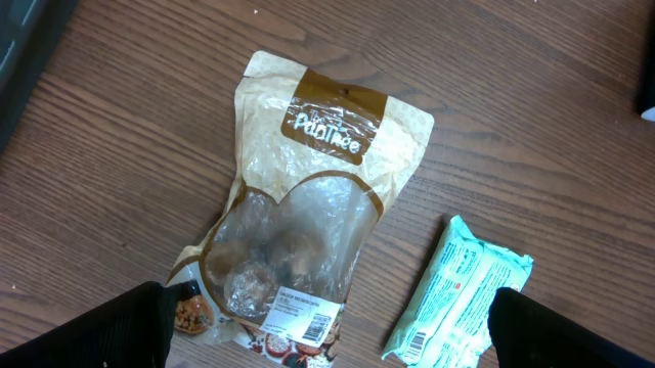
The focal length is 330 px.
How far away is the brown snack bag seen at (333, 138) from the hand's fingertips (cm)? The fingertips are 17.1 cm from the brown snack bag seen at (333, 138).
